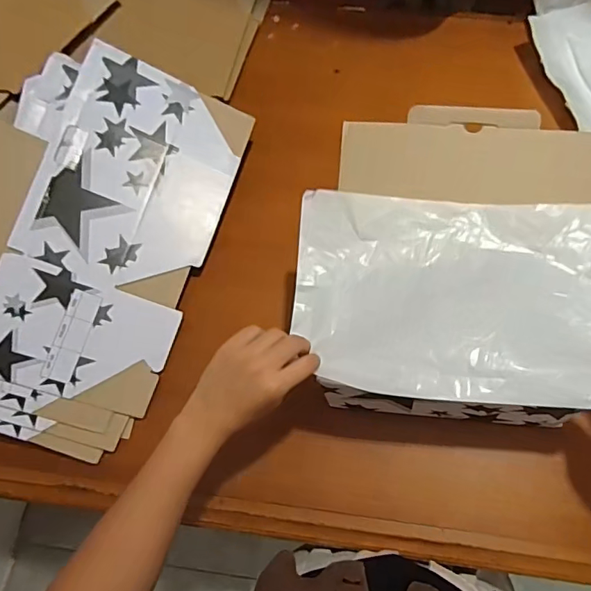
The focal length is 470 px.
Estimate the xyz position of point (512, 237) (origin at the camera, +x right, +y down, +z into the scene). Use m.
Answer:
(0.229, -0.060, 0.484)

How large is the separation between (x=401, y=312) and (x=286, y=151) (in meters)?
0.362

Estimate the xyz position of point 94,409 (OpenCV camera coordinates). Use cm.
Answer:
(-23.7, 14.1, 59.5)

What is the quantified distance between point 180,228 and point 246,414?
0.319 metres

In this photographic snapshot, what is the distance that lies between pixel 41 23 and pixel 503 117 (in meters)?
0.615

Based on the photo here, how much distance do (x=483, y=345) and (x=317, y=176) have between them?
1.307 feet

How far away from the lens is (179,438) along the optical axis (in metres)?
0.402

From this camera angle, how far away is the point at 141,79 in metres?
0.665

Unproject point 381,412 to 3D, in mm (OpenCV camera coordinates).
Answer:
(103, 140, 540)

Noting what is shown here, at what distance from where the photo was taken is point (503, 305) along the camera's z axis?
0.457 m

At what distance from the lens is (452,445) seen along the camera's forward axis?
51.8 centimetres

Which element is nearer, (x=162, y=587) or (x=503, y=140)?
(x=503, y=140)

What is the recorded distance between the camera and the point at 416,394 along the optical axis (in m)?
0.442

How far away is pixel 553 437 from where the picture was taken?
0.499 metres

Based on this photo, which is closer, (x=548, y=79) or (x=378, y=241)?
(x=378, y=241)

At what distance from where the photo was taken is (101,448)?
0.593m

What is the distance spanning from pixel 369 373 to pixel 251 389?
0.124 meters

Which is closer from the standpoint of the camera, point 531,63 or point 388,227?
point 388,227

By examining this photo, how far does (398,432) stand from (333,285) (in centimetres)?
19.1

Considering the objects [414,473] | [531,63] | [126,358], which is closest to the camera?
[414,473]

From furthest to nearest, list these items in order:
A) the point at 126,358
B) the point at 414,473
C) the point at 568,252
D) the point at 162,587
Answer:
the point at 162,587 → the point at 126,358 → the point at 414,473 → the point at 568,252

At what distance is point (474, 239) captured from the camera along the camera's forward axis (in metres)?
0.495

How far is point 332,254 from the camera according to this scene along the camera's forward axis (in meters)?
0.513
